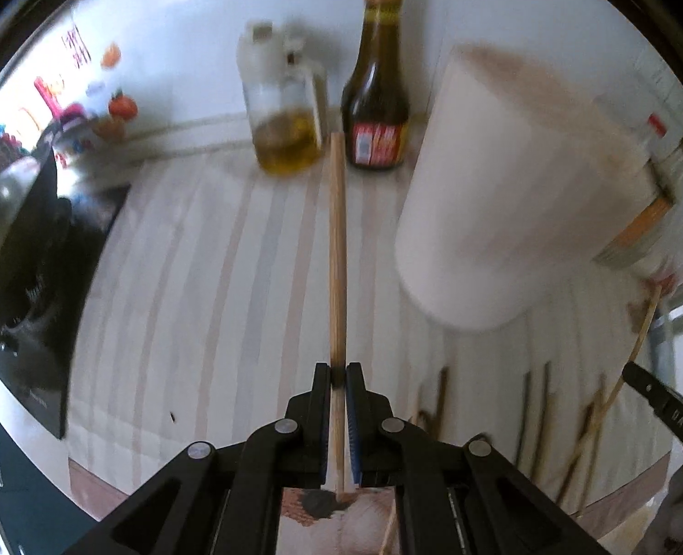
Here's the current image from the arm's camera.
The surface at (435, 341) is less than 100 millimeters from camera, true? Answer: no
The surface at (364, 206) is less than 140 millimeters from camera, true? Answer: no
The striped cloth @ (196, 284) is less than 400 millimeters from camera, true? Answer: yes
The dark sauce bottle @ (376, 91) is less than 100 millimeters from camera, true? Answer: no
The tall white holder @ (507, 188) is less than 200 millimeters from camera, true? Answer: yes
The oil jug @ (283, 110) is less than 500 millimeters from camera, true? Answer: yes
